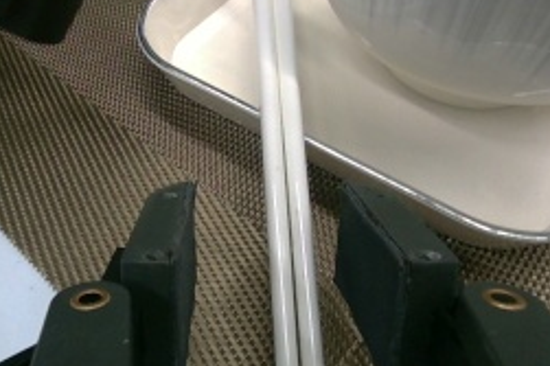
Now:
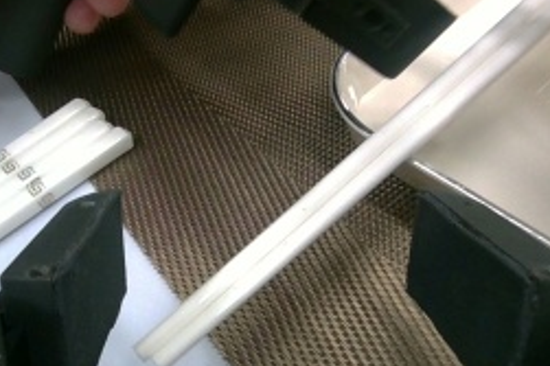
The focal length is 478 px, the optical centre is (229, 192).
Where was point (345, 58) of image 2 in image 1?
[154, 2]
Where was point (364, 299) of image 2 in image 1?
hidden
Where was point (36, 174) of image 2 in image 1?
out of view
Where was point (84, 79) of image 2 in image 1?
out of view
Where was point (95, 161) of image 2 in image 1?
out of view
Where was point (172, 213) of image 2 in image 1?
[3, 163]
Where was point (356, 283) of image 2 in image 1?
hidden
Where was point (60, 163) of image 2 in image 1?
out of view
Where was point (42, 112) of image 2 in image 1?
out of view
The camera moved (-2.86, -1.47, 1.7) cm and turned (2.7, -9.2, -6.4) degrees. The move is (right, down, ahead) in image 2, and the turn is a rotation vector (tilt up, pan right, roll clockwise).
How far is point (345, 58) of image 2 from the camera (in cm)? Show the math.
Same point in image 1: (154, 2)
Lens distortion: small
Corrected for the turn = (154, 2) rotated by (-2.7, 9.2, 6.4) degrees = (252, 26)
Disparity in x = 252 - 345 = -93 px
Pixels from centre = 252 - 229 = 23 px
Depth = (focal length × move right - pixels from centre × move ahead) / disparity = (478 × (-2.86) - 23 × 1.7) / (-93) = (-1367.08 - 39.1) / (-93) = -1406.18 / (-93) = 15.1 cm
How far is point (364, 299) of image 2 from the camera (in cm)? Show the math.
Same point in image 1: hidden, so can't triangulate
Depth ≈ 12.3 cm
